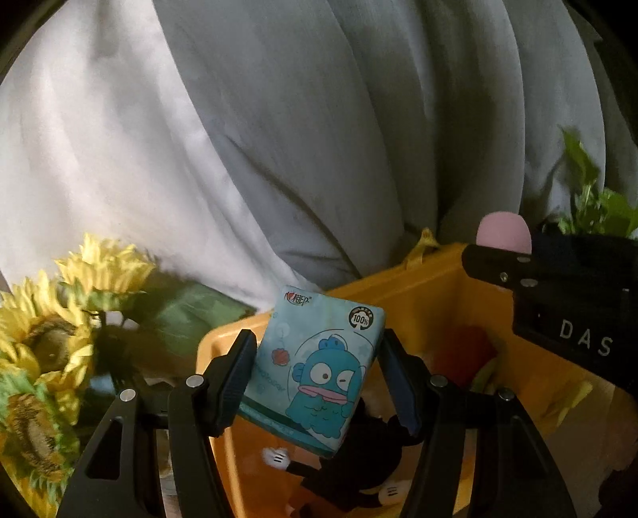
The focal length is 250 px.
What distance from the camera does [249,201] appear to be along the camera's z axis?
26.3 cm

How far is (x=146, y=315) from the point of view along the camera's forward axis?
17.5 centimetres

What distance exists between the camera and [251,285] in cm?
24.4

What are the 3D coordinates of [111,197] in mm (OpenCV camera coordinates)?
(-177, -62, 149)

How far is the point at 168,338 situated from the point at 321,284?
21.1 centimetres

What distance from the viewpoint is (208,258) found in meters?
0.209

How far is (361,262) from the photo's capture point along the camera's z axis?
25.1cm

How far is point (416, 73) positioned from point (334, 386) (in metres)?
0.250

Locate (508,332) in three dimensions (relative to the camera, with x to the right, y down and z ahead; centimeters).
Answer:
(19.4, 6.3, 18.6)

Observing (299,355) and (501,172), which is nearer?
(299,355)

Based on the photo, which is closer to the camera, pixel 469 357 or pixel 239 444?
pixel 239 444

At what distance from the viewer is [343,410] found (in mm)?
87

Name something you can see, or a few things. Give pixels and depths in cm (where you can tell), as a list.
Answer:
- black Mickey plush [359, 458]
- yellow bin [435, 287]: 23.8 cm
- blue tissue pack [315, 367]: 9.7 cm
- sponge [505, 235]: 10.3 cm

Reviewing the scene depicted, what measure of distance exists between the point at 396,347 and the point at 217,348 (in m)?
0.154

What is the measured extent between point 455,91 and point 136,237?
1.132 feet

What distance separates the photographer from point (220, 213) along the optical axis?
0.221 meters

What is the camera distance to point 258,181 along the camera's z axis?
0.806ft

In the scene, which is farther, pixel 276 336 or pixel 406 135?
pixel 406 135
